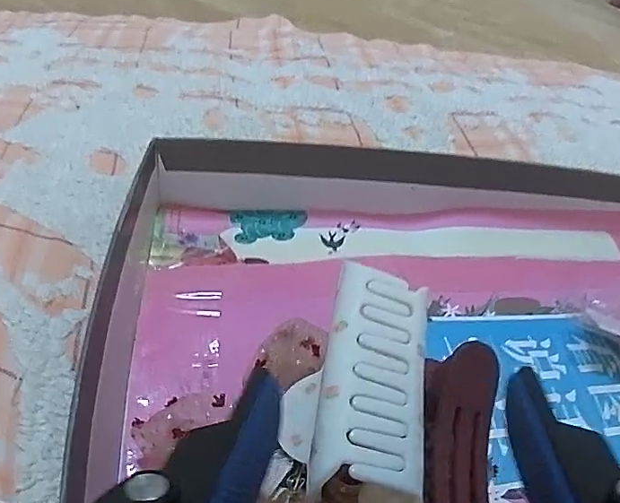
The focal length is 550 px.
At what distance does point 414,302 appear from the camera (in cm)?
15.6

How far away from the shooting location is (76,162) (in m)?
0.286

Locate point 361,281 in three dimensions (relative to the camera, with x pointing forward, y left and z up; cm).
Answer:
(15.7, -1.4, -0.9)

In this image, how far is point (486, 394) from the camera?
170mm

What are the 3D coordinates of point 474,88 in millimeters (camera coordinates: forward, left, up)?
(428, -133, 136)

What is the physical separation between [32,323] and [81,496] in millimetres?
95

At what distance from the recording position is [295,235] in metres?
0.265

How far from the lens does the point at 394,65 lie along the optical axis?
0.436 meters

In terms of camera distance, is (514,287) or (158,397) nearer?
(158,397)

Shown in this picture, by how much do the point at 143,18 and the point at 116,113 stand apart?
0.655ft

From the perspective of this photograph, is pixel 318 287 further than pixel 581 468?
Yes

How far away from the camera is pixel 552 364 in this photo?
0.705ft

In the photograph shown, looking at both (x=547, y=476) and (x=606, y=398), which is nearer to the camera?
(x=547, y=476)

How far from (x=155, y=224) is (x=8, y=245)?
0.073 metres

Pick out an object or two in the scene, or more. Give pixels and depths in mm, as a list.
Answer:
- shallow maroon cardboard tray (390,157): 269 mm

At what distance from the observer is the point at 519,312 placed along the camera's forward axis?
240 mm

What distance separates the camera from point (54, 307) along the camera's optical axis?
0.692 ft

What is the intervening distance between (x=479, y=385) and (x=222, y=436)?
0.343 ft
